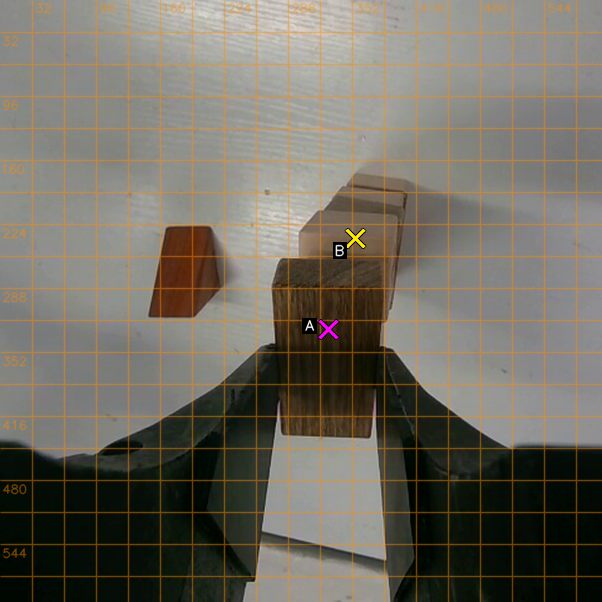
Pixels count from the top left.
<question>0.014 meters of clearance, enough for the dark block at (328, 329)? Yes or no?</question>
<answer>No</answer>
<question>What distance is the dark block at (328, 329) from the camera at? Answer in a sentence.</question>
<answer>From where the picture was taken, the dark block at (328, 329) is about 0.140 meters away.</answer>
